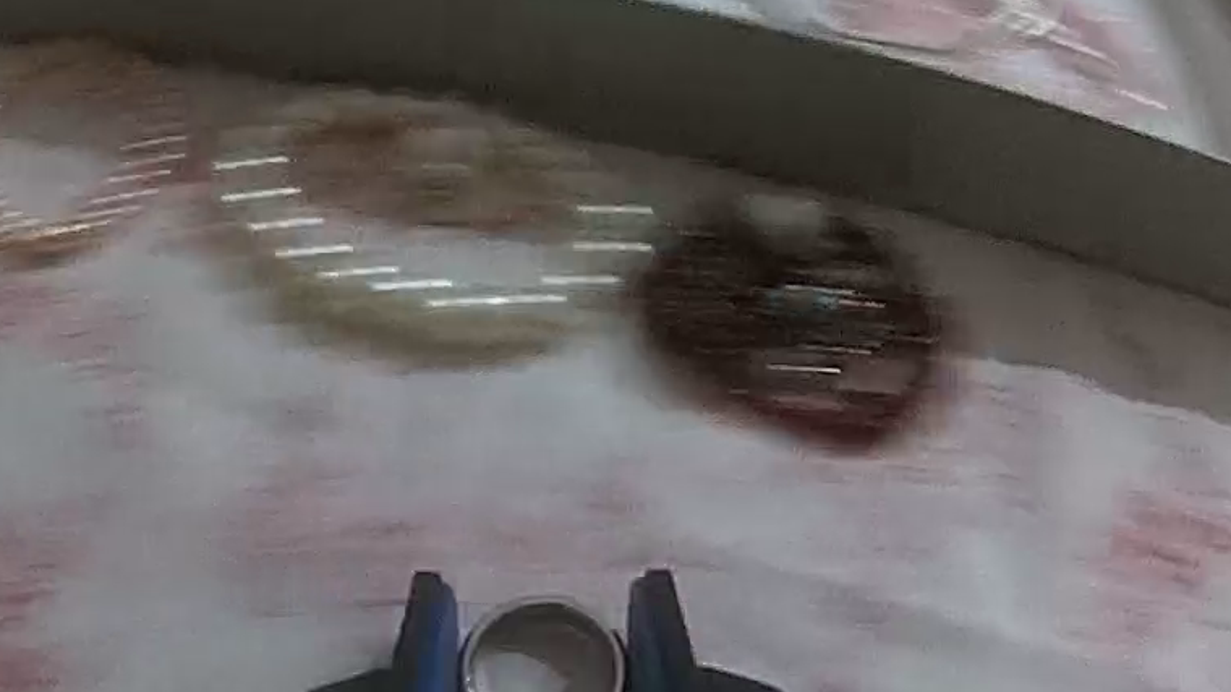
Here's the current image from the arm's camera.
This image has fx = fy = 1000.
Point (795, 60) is 3.0 cm above the tabletop.
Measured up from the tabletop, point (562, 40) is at 2.3 cm.
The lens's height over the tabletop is 12.4 cm.
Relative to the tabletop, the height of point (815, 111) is 2.0 cm.
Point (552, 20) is 2.7 cm above the tabletop.
